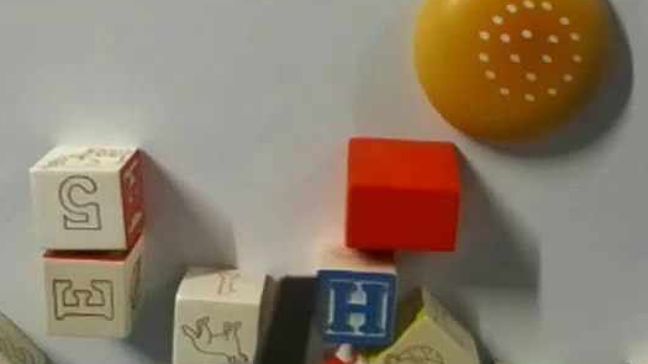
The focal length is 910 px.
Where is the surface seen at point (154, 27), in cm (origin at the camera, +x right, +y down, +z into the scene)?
(-5.9, -5.5, 32.8)

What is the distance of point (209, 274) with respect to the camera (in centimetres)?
35.0

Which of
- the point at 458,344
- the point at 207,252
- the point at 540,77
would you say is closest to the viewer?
the point at 540,77

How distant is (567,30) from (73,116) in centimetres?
18.0

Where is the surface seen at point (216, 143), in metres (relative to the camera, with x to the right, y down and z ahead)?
(-0.039, -0.014, 0.341)

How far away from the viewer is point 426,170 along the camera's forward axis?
0.319 m

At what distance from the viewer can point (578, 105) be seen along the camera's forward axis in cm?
32.1

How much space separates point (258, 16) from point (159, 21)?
0.035m

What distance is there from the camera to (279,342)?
133 mm

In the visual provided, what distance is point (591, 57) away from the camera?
311mm

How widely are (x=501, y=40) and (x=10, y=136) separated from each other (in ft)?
0.596

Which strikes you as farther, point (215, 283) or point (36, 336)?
point (36, 336)

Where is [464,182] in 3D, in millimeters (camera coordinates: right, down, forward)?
(54, 0, 341)

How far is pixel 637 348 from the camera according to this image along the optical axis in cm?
35.9

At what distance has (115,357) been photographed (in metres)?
0.370

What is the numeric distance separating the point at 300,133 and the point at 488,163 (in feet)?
0.234

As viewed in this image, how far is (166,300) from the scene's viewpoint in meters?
0.361

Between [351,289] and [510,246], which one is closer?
[351,289]

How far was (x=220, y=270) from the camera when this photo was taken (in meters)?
0.353

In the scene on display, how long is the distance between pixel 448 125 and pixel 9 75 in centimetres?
16.0

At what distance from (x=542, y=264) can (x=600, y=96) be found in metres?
0.069

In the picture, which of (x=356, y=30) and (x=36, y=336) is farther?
(x=36, y=336)

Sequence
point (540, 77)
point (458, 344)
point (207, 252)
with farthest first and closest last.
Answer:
point (207, 252), point (458, 344), point (540, 77)
